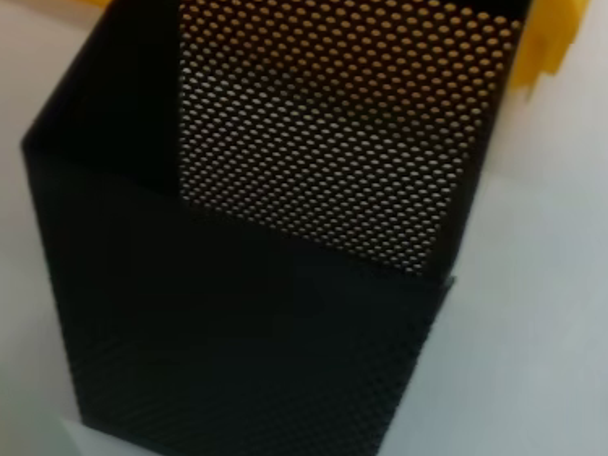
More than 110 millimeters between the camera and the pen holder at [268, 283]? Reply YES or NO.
YES
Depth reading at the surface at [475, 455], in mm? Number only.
251
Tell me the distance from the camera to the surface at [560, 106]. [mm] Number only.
320
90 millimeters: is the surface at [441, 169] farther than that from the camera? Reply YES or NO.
YES
